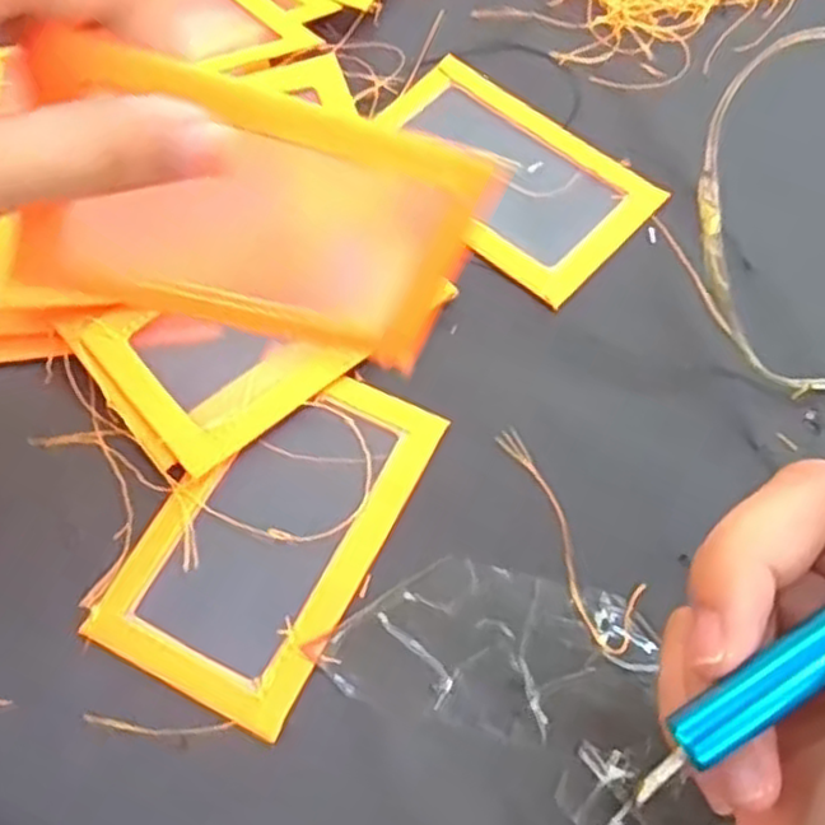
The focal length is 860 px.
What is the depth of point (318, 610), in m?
0.251
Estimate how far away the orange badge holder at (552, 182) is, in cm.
31.1
